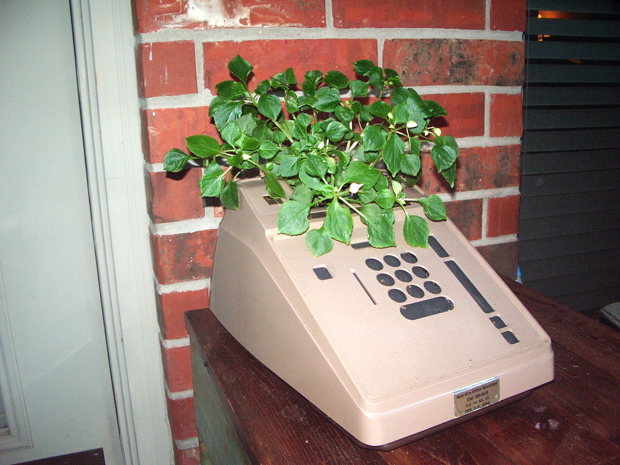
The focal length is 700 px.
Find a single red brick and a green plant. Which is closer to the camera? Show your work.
Single red brick: at (286, 56), depth ≈ 81.7 cm
Green plant: at (325, 152), depth ≈ 65.2 cm
Comparison: 65.2 < 81.7
Answer: green plant
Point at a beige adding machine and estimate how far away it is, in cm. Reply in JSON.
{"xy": [377, 323], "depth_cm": 58.9}
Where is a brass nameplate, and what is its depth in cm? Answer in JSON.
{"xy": [476, 396], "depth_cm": 58.2}
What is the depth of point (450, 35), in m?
0.891
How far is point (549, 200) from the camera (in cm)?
103.3
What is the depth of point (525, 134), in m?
0.989
